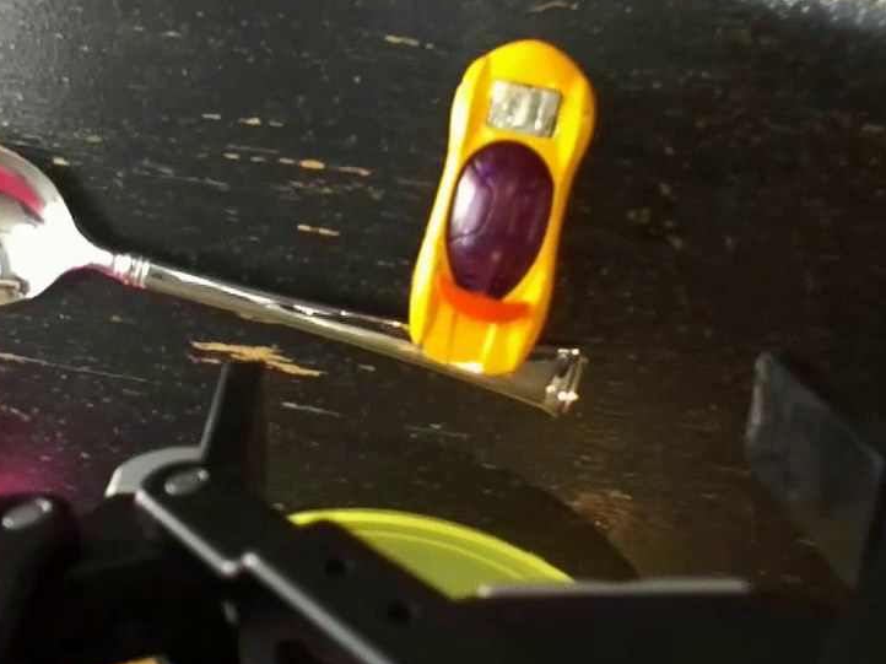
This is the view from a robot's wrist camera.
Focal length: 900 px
need width of the orange-yellow toy car

Around 1.1 inches across.

Depth estimate for the orange-yellow toy car, please.

It's 7.7 inches away.

What's the end-to-end length of the orange-yellow toy car?

Approximately 2.9 inches.

